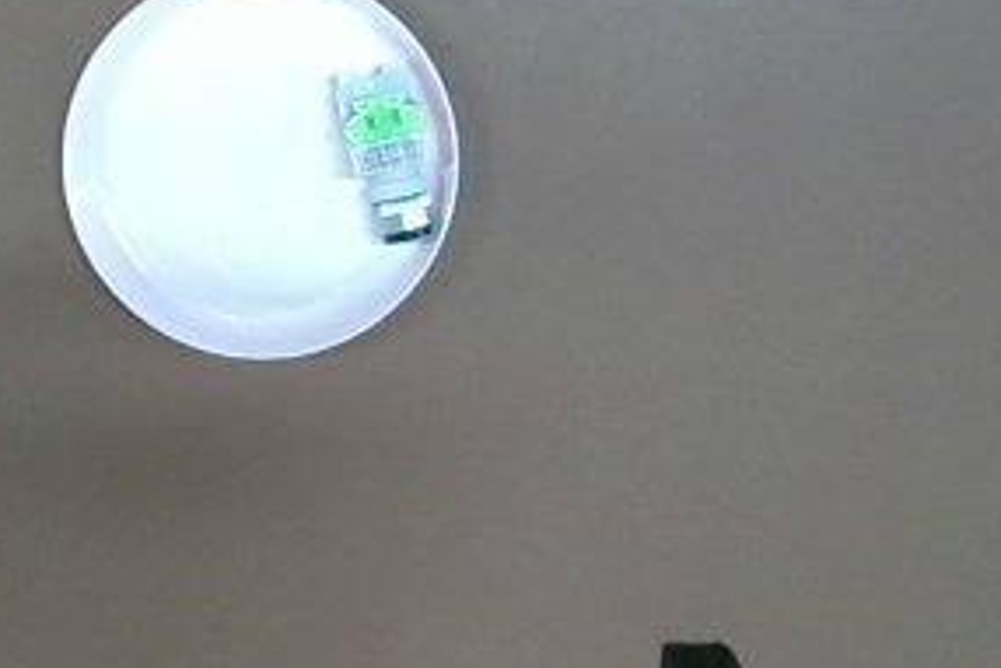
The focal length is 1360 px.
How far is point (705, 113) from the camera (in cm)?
64.6
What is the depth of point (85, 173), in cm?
63.6
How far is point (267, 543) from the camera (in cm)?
66.4
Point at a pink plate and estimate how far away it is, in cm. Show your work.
Location: (218, 211)
Opposite edges: (64, 164), (460, 164)
Size in pixels = 460 − 64 = 396 px
True size ≈ 18.5 cm
Depth = focal length × true size ÷ size in pixels = 1360 × 18.5 ÷ 396 = 63.5 cm
